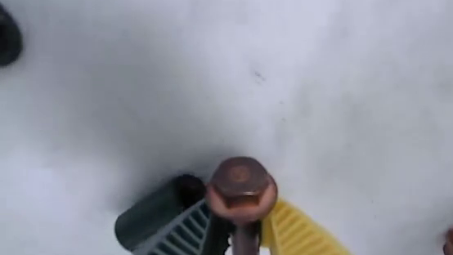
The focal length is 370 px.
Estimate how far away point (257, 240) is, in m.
0.12
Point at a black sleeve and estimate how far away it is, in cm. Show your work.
Position in the image: (153, 210)
Edges: (117, 239), (199, 177)
Apparent span = √((199 - 117)² + (239 - 177)²) = 103 px
True span ≈ 3.9 cm
Depth = focal length × true span / apparent span = 370 × 3.9 / 103 = 14.0 cm
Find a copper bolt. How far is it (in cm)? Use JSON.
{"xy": [241, 192], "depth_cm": 10.9}
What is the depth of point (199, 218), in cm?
11.4
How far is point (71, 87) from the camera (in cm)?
11.3
